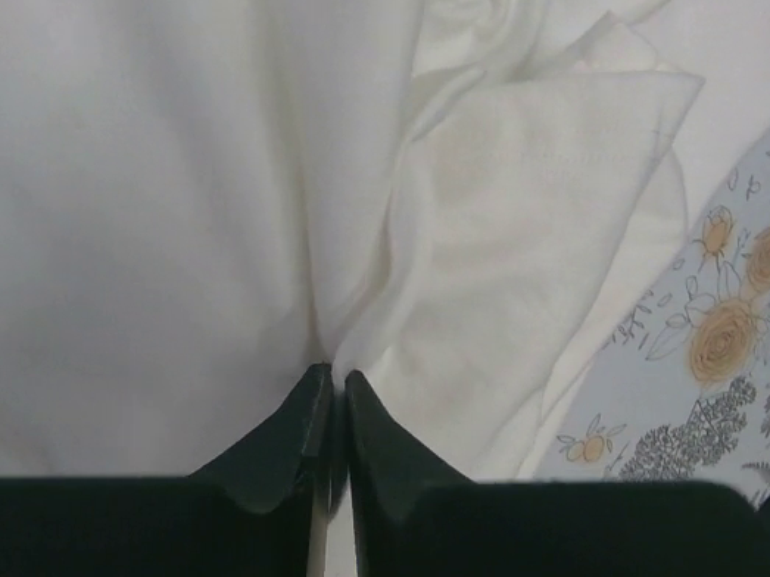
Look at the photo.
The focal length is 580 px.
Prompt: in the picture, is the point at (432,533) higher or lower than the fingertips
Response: The point at (432,533) is lower in the picture.

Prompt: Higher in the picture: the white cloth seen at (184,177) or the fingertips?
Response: The white cloth seen at (184,177) is higher in the picture.

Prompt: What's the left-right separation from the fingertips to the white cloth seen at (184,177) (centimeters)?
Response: Relative to the jaws, the side-to-side position of the white cloth seen at (184,177) is 4.2 cm to the left.

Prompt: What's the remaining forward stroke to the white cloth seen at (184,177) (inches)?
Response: To be level with the white cloth seen at (184,177), the gripper must still advance 1.9 in.

